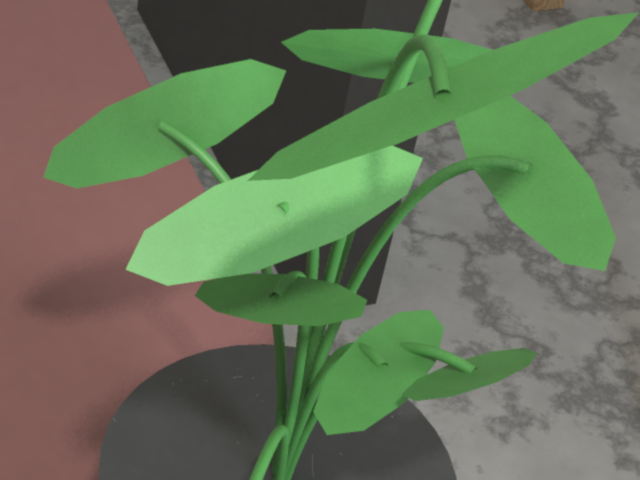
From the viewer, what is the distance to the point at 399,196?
49.2cm

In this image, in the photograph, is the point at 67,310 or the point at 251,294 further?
the point at 67,310

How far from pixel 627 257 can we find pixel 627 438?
289 mm

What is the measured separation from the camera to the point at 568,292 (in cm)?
185.6

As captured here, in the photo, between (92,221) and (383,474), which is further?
(92,221)

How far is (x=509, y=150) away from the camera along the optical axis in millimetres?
508

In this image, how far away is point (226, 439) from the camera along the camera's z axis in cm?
64.5

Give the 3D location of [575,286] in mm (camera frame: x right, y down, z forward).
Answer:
(290, 53, 1865)

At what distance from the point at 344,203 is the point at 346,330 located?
127.3 centimetres

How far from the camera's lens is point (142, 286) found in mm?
884

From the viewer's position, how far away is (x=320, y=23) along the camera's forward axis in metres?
1.592

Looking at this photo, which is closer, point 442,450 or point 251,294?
point 251,294

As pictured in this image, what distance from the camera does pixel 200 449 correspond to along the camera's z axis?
63.9cm

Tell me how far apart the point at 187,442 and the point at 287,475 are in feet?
0.138

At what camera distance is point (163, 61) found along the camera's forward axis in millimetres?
2062

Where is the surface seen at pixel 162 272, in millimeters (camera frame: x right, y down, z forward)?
(-45, 9, 465)

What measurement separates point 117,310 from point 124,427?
0.759ft

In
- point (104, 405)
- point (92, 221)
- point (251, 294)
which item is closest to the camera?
point (251, 294)

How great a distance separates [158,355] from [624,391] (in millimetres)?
996

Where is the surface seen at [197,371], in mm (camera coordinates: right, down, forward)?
(-50, 54, 670)

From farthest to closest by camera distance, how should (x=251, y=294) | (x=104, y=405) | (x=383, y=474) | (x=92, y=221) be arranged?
(x=92, y=221) → (x=104, y=405) → (x=383, y=474) → (x=251, y=294)

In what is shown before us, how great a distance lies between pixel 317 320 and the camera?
1.534ft

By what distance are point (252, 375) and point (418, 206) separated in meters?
1.267
